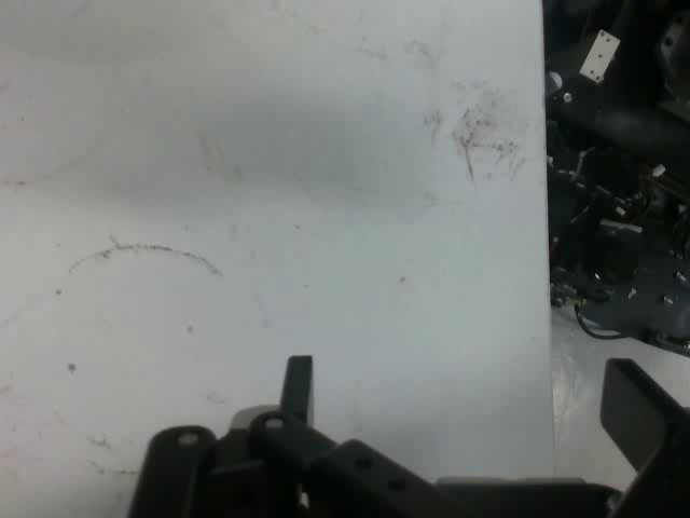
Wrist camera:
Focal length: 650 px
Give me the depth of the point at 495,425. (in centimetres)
around 33.0 centimetres
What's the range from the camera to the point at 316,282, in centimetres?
around 30.9 centimetres
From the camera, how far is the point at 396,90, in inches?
around 11.8 inches
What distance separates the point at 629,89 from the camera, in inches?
around 22.3 inches
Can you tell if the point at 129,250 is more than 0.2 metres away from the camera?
yes
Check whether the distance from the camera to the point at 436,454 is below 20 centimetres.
no
